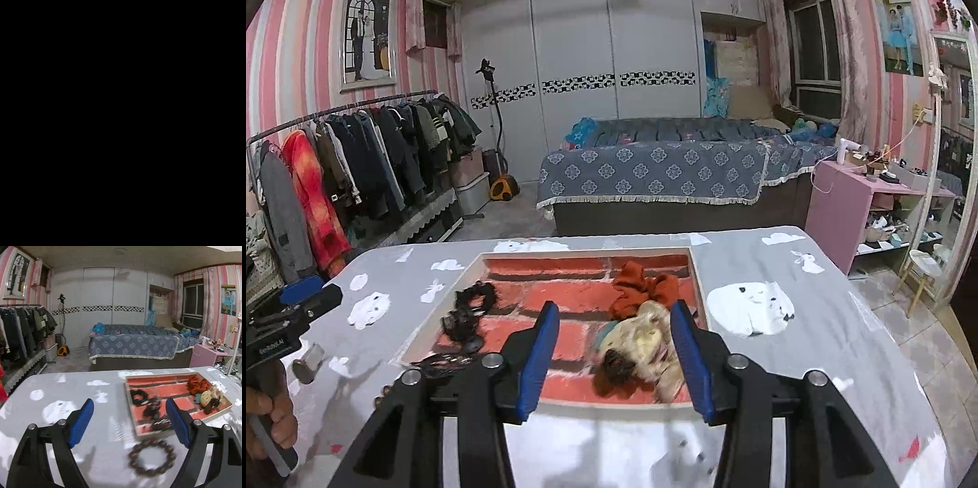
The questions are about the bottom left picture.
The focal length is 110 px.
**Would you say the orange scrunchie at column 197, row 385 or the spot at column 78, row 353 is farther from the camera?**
spot at column 78, row 353

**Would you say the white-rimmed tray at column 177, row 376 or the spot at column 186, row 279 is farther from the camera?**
spot at column 186, row 279

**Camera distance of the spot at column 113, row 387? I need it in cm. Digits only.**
40.2

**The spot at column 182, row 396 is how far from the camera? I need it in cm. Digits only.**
34.4

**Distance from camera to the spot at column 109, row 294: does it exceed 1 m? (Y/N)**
Y.

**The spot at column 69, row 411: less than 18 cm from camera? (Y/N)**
N.

